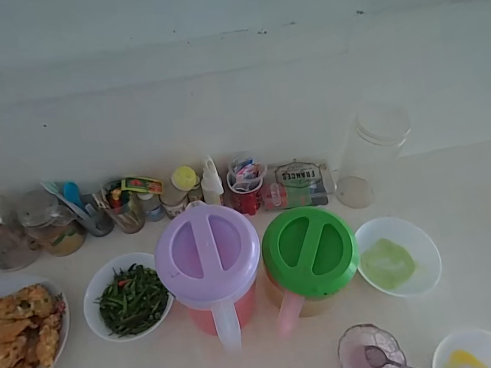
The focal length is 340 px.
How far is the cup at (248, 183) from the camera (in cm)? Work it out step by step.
Edge pixels: (249, 154), (239, 212)
True size ≈ 11.5 cm
Apparent size = √((249 − 239)² + (212 − 154)²) = 59 px
Depth = focal length × true size ÷ apparent size = 340 × 11.5 ÷ 59 = 66.3 cm
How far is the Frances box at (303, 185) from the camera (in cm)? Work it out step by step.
Edge pixels: (261, 193), (335, 184)
True size ≈ 15.3 cm
Apparent size = √((335 − 261)² + (193 − 184)²) = 75 px
Depth = focal length × true size ÷ apparent size = 340 × 15.3 ÷ 75 = 69.4 cm
